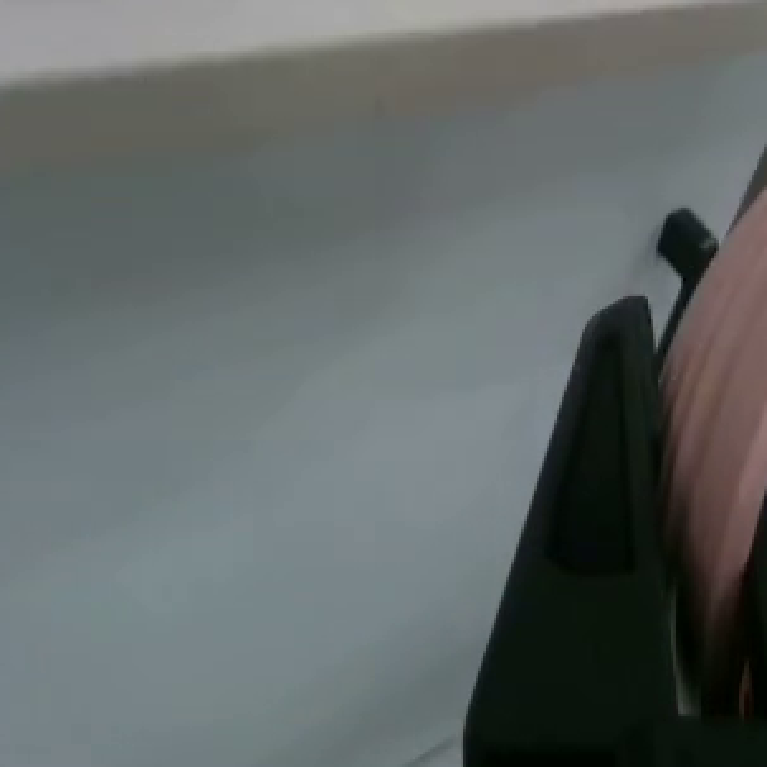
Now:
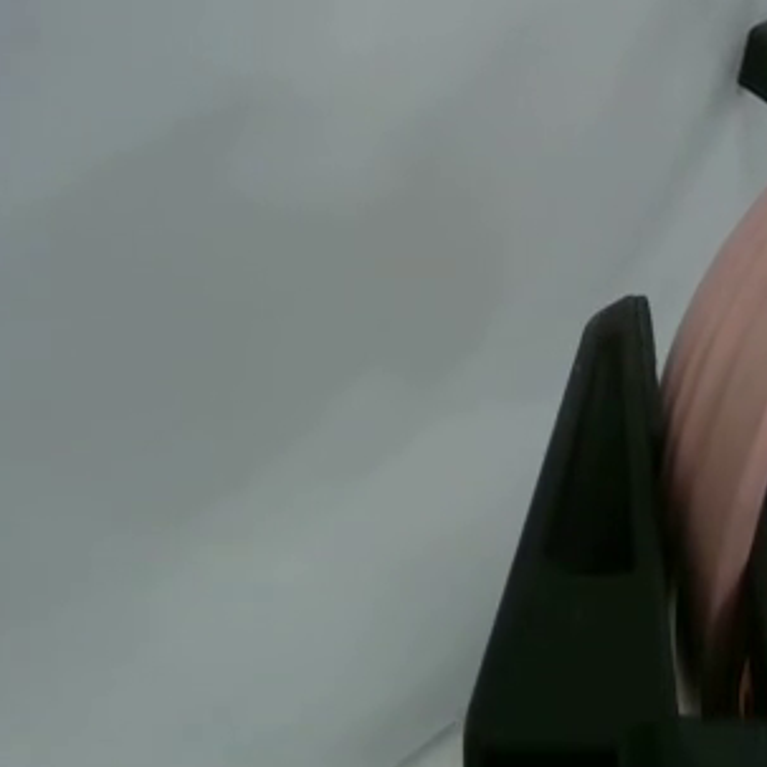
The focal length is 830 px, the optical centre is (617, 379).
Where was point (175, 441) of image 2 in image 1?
[188, 587]
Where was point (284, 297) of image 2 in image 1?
[280, 503]
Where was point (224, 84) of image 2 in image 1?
[276, 403]
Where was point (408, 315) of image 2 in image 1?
[357, 509]
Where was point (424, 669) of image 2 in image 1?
[316, 753]
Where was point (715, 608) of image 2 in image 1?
on the gripper
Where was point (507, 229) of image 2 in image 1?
[433, 457]
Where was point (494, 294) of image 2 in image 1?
[418, 494]
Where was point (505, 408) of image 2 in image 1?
[414, 562]
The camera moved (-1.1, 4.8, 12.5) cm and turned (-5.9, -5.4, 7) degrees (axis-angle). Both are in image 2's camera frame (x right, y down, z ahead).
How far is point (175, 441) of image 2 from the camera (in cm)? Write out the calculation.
Match in image 1: (188, 587)
Lens distortion: small
Without the rotation = (188, 587) rotated by (5.9, 5.4, -7) degrees = (312, 534)
Disparity in x = 312 − 175 = 137 px
Pixels from centre = 312 − 617 = -305 px
Depth = (focal length × move right − pixels from centre × move ahead) / disparity = (830 × (-1.1) − (-305) × 12.5) / 137 = (-913 − (-3812.5)) / 137 = 2899.5 / 137 = 21.2 cm
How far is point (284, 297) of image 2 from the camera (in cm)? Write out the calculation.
Match in image 1: (280, 503)
Lens distortion: small
Without the rotation = (280, 503) rotated by (5.9, 5.4, -7) degrees = (383, 448)
Disparity in y = 448 − 297 = 151 px
Pixels from centre = 448 − 379 = 69 px
Depth = (focal length × move down − pixels from centre × move ahead) / disparity = (830 × 4.8 − 69 × 12.5) / 151 = (3984 − 862.5) / 151 = 3121.5 / 151 = 20.7 cm
